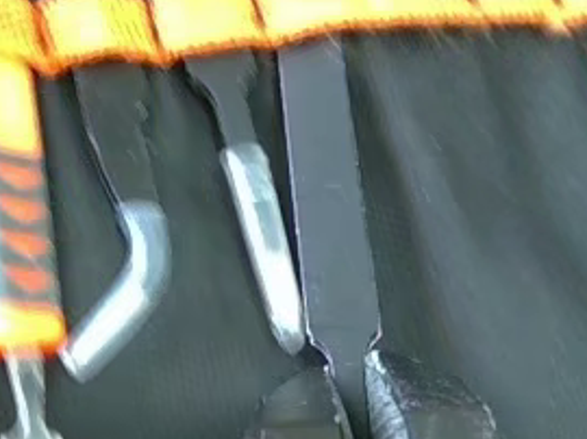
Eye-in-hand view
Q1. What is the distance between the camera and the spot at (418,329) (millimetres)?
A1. 112 millimetres

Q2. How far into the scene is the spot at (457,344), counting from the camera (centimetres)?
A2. 11.3 centimetres

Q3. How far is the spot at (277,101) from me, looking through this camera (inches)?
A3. 4.9 inches

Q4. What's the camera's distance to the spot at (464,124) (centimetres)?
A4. 13.2 centimetres

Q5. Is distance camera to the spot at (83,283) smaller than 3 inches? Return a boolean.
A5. false

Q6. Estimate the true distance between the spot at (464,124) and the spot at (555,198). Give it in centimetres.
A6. 1.8 centimetres

